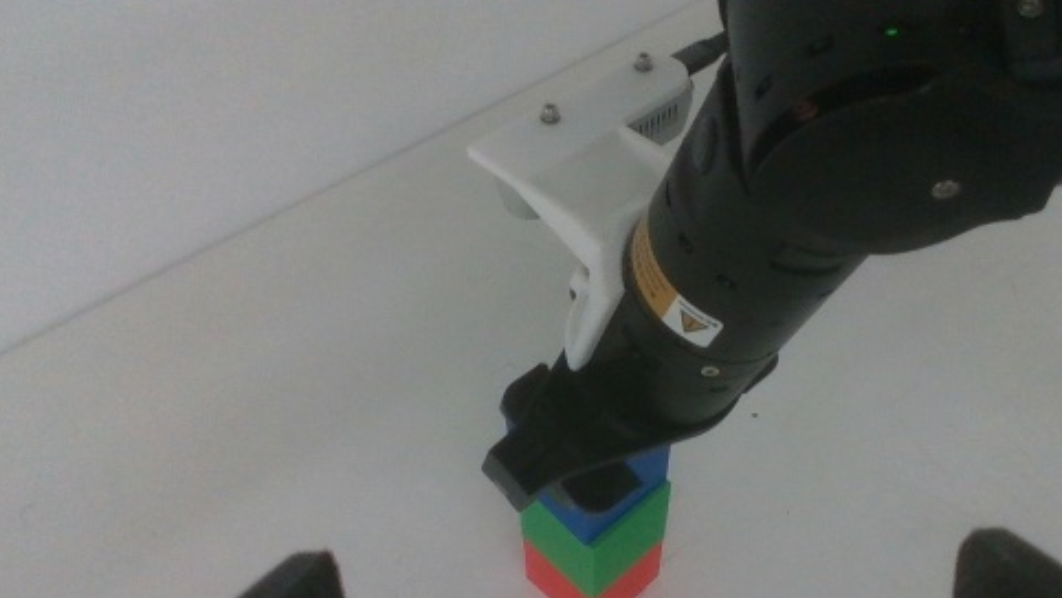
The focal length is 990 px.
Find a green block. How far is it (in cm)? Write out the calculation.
Pixel: (592, 563)
Endpoints: (543, 553), (663, 535)
Size in the image = sqrt((663 - 543)^2 + (553 - 535)^2) = 121 px
Physical size: about 5.8 cm
Depth = focal length * physical size / size in the image = 990 * 5.8 / 121 = 47.5 cm
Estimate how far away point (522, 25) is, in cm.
74.3
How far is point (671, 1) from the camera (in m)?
0.846
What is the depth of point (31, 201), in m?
0.566
